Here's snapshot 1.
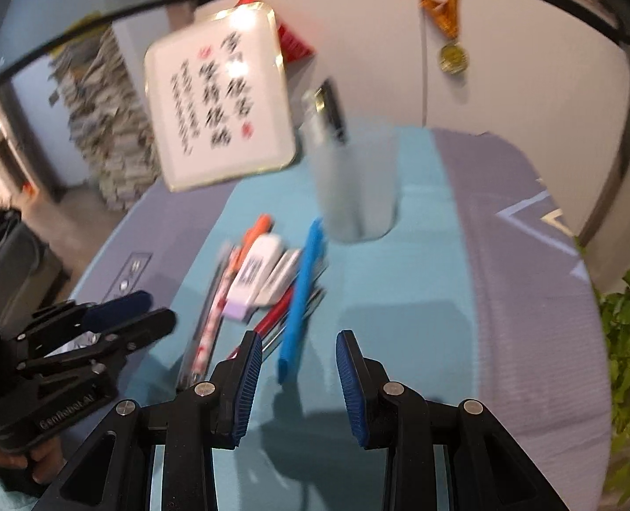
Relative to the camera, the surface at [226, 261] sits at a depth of 238 millimeters.
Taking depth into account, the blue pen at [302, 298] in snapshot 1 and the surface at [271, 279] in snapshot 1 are 34 millimeters apart.
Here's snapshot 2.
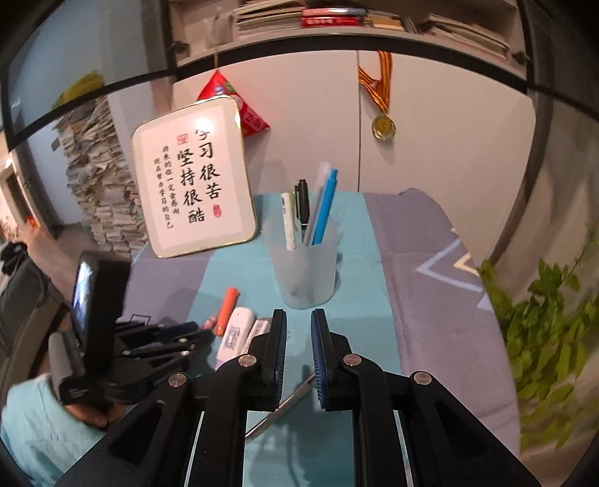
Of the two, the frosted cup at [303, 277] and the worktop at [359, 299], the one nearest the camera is the frosted cup.
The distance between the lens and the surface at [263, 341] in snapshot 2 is 94 millimeters.
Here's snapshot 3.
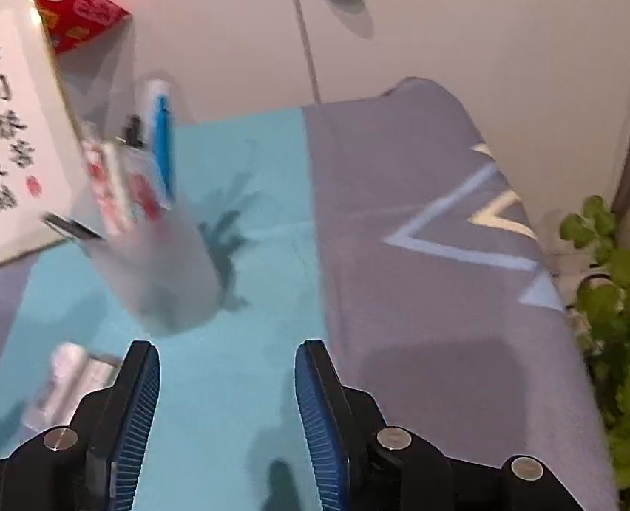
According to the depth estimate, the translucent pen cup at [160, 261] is 246 millimeters from the camera.
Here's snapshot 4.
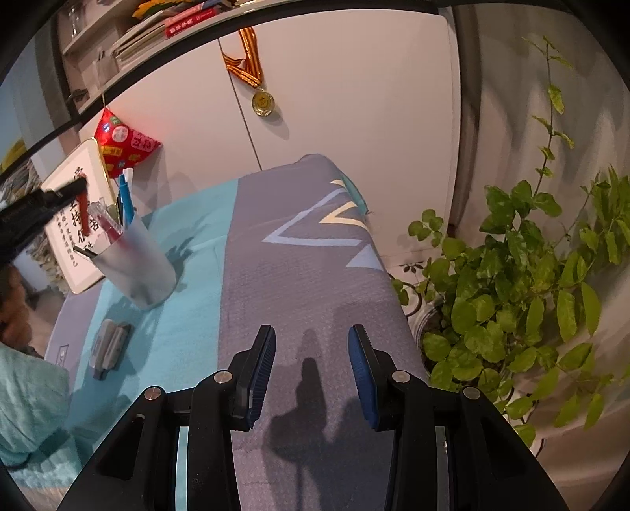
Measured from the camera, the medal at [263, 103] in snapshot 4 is 431 millimeters away.
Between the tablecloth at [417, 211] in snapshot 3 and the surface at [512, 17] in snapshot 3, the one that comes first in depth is the tablecloth at [417, 211] in snapshot 3.
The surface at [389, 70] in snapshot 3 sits 597 millimeters from the camera.
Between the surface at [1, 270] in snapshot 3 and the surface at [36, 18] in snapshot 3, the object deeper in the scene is the surface at [1, 270] in snapshot 3.
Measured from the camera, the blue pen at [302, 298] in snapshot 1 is 185 millimeters away.
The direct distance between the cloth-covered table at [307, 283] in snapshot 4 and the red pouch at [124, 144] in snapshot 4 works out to 563 millimeters.
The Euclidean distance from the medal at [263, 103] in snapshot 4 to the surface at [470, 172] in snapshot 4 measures 605 millimeters.
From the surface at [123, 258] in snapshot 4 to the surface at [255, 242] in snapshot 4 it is 151 millimeters.
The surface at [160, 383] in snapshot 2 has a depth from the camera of 128 millimeters.
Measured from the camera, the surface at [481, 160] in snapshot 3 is 363 millimeters away.
